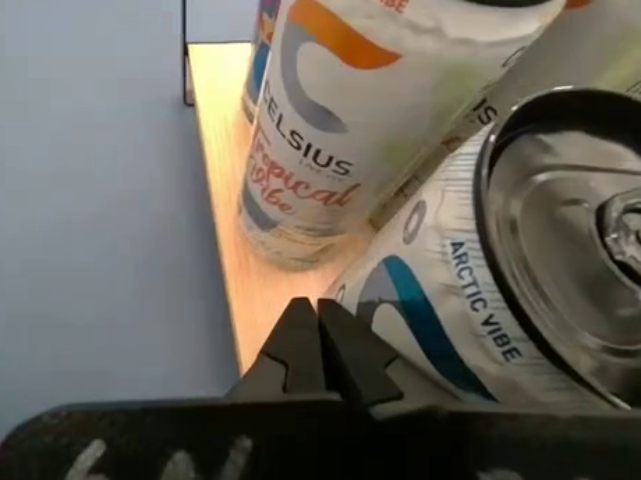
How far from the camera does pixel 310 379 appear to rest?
0.07 meters

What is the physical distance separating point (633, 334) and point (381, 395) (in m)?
0.05

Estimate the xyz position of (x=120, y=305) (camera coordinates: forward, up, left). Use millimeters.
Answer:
(228, -34, 105)

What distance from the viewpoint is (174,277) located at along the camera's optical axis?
0.24m

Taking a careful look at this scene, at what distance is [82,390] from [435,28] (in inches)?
8.46

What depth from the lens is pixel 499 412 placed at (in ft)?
0.12

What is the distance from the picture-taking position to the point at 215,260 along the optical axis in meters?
0.25

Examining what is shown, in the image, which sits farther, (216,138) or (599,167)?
(216,138)

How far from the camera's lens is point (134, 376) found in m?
0.22

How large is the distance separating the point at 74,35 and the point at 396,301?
29.0cm

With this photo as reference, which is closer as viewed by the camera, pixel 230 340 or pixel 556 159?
pixel 556 159

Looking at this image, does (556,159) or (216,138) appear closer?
(556,159)

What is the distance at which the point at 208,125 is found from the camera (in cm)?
23.4

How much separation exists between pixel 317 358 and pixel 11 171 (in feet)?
0.79

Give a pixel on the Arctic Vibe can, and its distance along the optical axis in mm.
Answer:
(392, 316), 95 mm

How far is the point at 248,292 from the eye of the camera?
8.22 inches

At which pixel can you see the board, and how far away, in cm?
[225,199], 22.2 cm

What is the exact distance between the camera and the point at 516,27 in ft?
0.29

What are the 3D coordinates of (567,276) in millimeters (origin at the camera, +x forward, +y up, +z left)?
(79, -6, -41)
